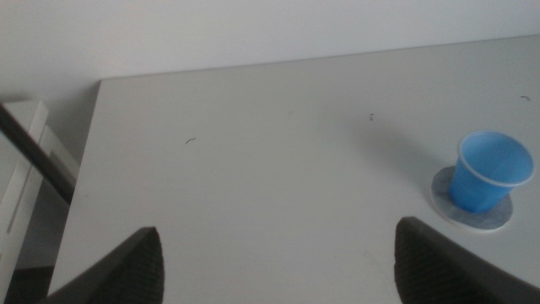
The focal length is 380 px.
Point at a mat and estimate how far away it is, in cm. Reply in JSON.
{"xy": [447, 207], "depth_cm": 43.1}
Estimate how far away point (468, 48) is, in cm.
61.7
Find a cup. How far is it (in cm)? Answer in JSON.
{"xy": [489, 170], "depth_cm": 40.4}
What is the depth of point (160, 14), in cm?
52.7
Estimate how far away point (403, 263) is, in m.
0.111
